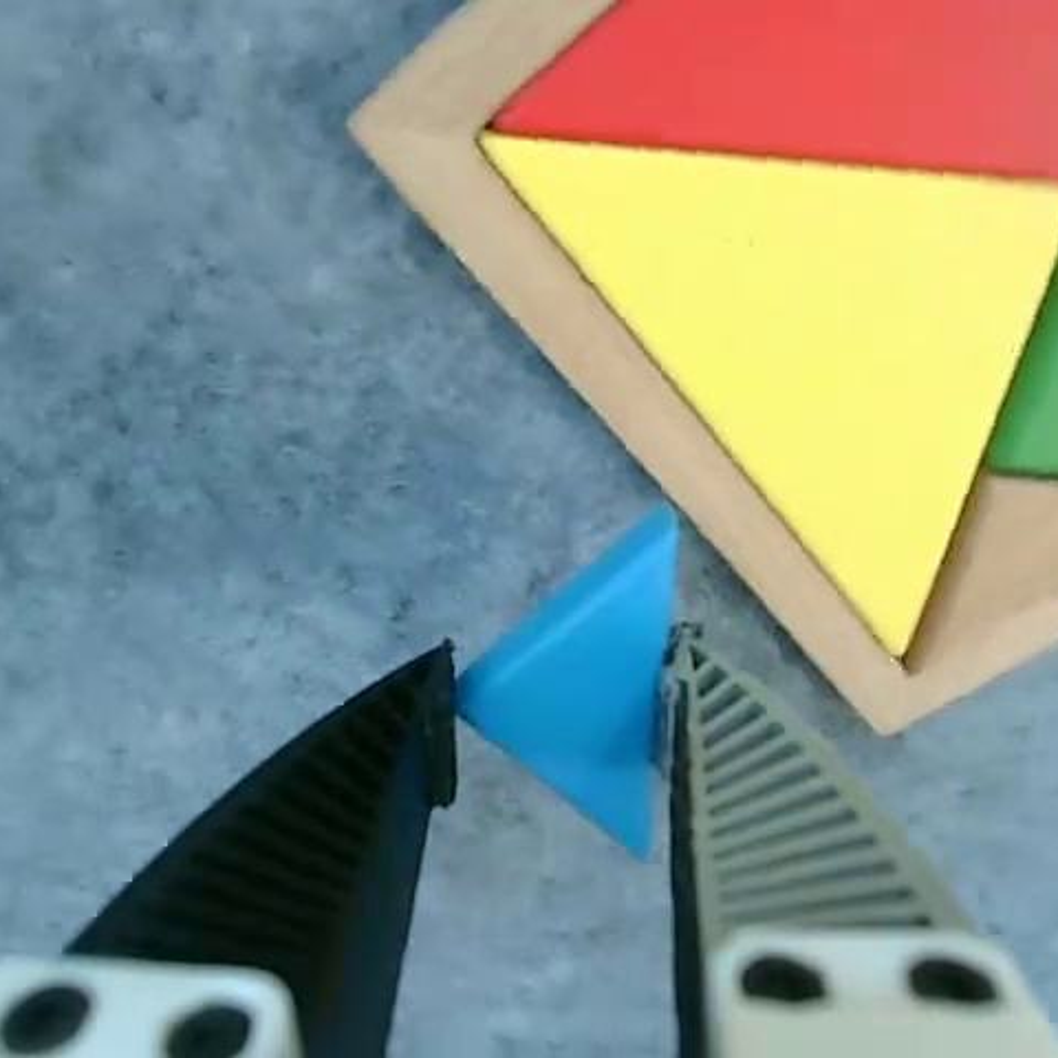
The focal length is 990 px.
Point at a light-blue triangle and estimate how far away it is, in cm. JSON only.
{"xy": [576, 706], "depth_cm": 12.6}
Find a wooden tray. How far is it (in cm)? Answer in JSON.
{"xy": [631, 382], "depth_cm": 12.5}
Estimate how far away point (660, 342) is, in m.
0.122
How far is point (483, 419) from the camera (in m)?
0.136
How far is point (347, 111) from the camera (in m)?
0.115
